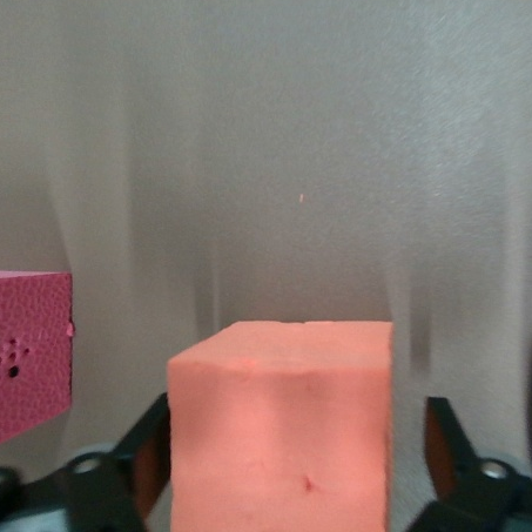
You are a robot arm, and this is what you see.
The end-effector-frame vertical offset from the gripper line to the orange block at (278, 403) comes out to 2.5 cm up.
With respect to the fingers, the red block at (13, 315) is located on the left.
Relative to the jaws, the side-to-side position of the orange block at (278, 403) is 0.5 cm left.
To line up on the red block at (13, 315), the camera view shows the gripper should go up.
From the look of it, the orange block at (278, 403) is 12.5 cm from the camera.
